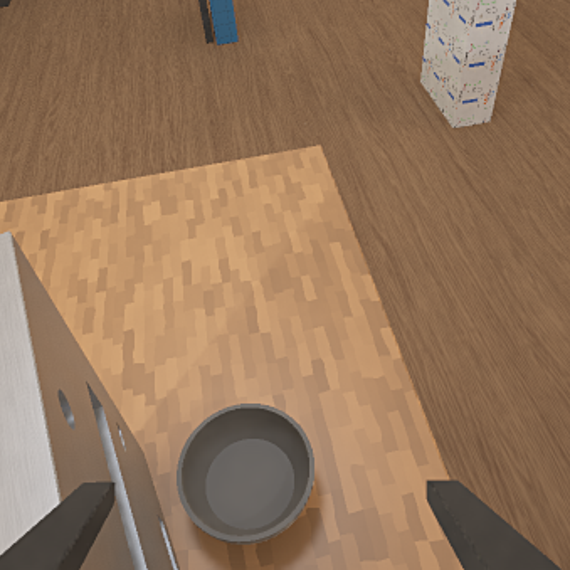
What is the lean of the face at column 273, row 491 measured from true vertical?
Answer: about 90 deg
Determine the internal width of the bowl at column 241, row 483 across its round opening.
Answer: about 3.1 in
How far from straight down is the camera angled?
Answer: about 40 deg
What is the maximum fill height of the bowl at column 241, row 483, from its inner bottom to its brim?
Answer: about 0.9 in
